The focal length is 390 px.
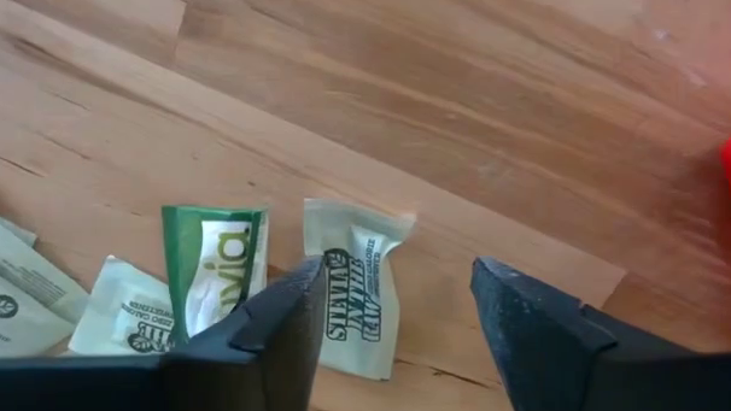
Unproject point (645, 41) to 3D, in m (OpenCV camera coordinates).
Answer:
(0.070, -0.041, 0.097)

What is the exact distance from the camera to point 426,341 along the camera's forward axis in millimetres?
130

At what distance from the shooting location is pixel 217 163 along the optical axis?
115 mm

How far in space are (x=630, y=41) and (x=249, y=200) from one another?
0.111 m

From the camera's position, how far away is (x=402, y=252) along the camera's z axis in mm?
120

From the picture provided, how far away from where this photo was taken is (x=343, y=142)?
0.110 m

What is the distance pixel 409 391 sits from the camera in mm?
137

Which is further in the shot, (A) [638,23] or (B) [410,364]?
(B) [410,364]

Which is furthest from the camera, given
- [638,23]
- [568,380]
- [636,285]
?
[636,285]

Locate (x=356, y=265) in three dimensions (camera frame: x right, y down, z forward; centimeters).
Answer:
(-0.3, 1.9, 12.2)

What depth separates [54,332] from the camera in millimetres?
138

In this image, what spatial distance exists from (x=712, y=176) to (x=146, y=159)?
0.160 m

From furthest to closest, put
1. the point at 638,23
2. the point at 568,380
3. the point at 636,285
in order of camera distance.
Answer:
the point at 636,285 → the point at 638,23 → the point at 568,380

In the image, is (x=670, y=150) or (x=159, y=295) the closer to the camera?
(x=670, y=150)

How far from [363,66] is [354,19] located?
0.012 metres

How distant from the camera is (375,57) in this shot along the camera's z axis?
0.102 metres

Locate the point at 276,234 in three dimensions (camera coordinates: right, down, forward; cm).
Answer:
(-2.7, 0.9, 12.1)

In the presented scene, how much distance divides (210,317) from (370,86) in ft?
0.282

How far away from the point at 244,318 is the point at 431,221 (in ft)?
0.209

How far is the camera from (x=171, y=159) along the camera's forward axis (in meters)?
0.116

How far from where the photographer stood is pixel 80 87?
0.363ft
